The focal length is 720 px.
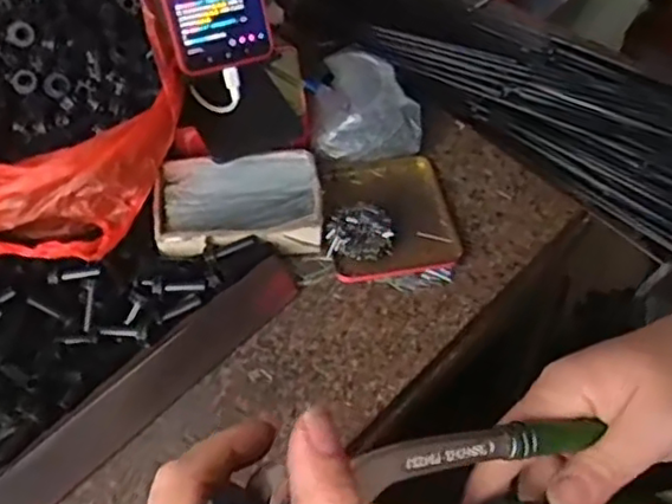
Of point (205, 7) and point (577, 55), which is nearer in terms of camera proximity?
point (205, 7)

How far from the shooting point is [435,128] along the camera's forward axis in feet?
2.169

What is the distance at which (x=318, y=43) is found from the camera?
2.320 ft

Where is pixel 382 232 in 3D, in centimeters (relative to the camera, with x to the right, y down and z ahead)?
(3.7, -1.5, 56.6)

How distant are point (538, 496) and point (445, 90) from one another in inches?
16.74

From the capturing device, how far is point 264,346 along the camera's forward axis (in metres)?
0.523

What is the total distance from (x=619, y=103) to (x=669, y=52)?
0.969 metres

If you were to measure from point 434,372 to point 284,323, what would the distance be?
0.116 meters

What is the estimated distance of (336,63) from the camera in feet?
2.117

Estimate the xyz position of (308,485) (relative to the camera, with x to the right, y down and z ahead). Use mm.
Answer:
(-8, 69, 212)

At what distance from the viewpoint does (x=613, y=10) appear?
112.2cm

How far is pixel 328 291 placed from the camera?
0.549 meters

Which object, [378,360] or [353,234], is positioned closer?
[378,360]

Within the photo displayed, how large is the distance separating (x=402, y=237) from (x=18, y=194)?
0.944ft

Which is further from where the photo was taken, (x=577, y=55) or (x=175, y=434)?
(x=577, y=55)

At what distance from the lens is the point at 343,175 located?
2.049 ft

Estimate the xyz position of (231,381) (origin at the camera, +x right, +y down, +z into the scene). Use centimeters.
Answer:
(-7.4, 9.1, 50.7)

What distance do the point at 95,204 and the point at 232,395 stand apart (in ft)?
0.557

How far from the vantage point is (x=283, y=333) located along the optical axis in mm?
530

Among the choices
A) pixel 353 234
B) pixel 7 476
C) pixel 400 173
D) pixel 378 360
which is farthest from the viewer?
pixel 400 173

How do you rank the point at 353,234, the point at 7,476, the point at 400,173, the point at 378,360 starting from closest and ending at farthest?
the point at 7,476, the point at 378,360, the point at 353,234, the point at 400,173

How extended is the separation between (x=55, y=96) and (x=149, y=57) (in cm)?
7.7

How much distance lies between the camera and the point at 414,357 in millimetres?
511
